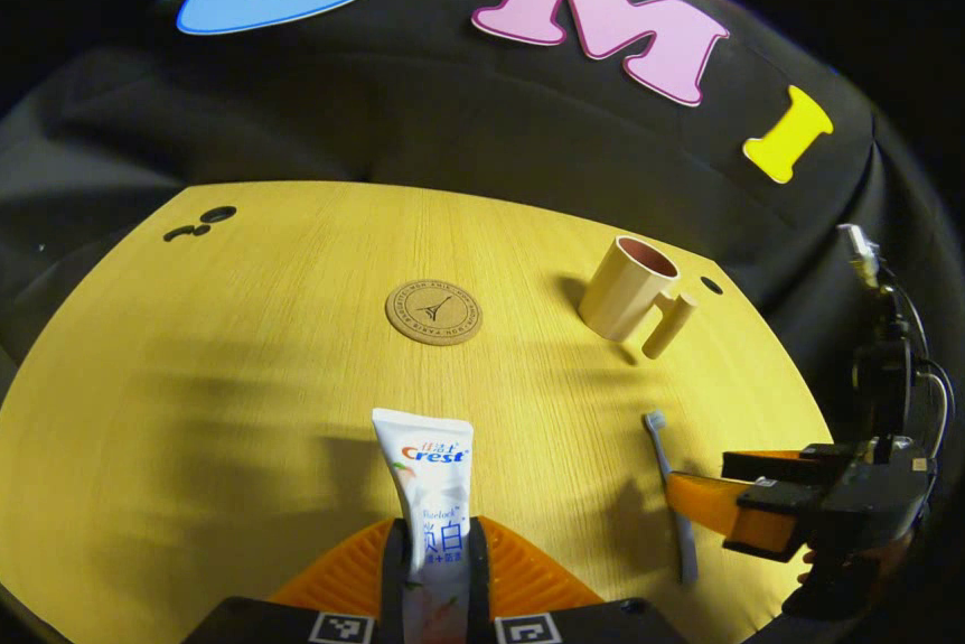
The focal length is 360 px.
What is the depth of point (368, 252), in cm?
37.9
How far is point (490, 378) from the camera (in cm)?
29.8
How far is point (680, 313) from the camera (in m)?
0.27
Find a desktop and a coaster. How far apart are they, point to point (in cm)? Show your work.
Desktop: at (172, 427), depth ≈ 21.0 cm
Coaster: at (433, 313), depth ≈ 33.3 cm
Offset across the image ≈ 22.2 cm
Depth offset = 33.3 - 21.0 = 12.3 cm
Distance = √(offset across the image² + depth offset²) = √(22.2² + 12.3²) = 25.4 cm
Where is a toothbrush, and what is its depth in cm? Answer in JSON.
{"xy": [685, 548], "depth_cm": 21.1}
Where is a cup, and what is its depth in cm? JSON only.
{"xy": [629, 288], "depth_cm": 30.1}
